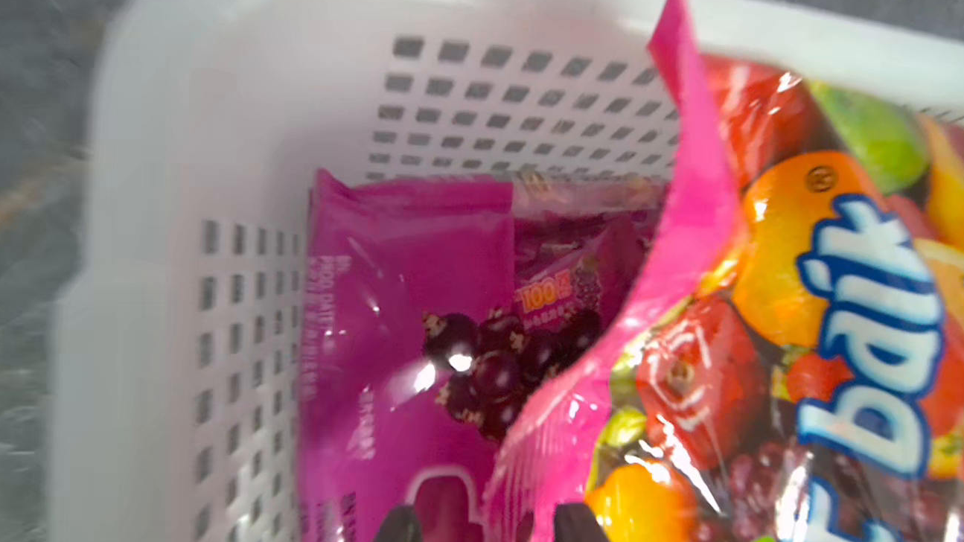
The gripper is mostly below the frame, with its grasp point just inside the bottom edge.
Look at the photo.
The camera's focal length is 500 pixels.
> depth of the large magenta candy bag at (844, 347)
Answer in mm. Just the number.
127
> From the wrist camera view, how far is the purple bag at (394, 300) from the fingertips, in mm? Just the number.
52
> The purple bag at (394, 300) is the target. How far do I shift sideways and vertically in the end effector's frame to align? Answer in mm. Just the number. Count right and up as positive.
[-21, +21]
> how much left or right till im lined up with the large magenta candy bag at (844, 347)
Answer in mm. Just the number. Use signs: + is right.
+92
